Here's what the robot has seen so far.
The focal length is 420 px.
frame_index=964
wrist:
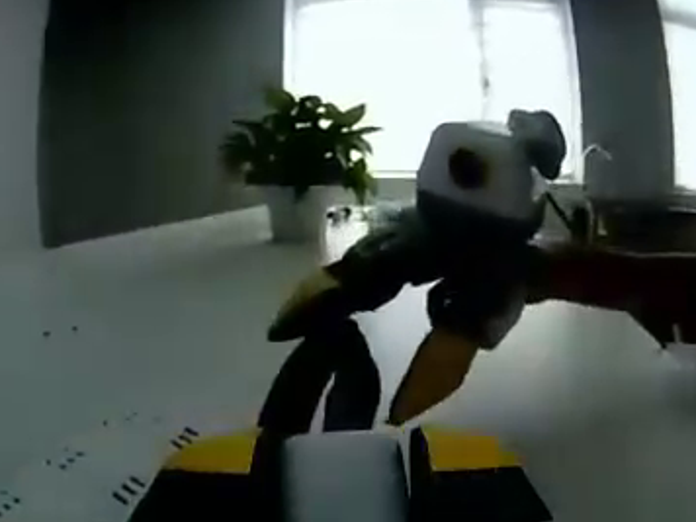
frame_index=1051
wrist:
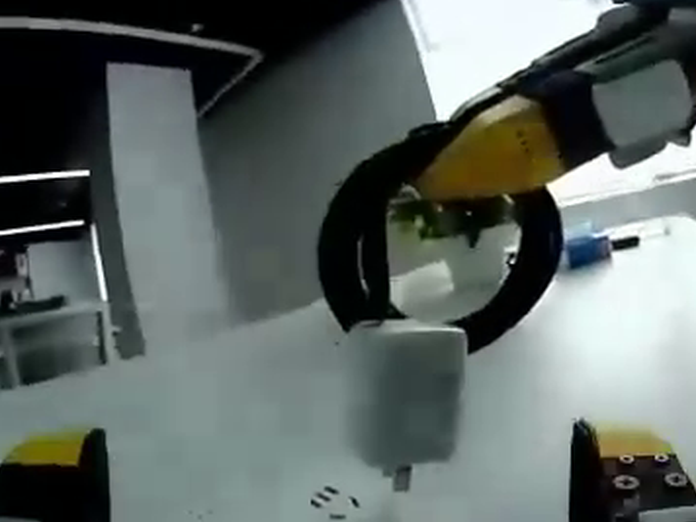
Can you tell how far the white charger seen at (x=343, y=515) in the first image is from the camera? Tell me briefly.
Around 0.08 m.

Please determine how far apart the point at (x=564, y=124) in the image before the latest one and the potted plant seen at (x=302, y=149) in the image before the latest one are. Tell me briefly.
1.78 m

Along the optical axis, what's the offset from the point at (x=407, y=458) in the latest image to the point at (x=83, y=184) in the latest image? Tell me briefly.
Approximately 4.25 m.

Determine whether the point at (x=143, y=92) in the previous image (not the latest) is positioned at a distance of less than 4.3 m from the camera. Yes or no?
Yes.

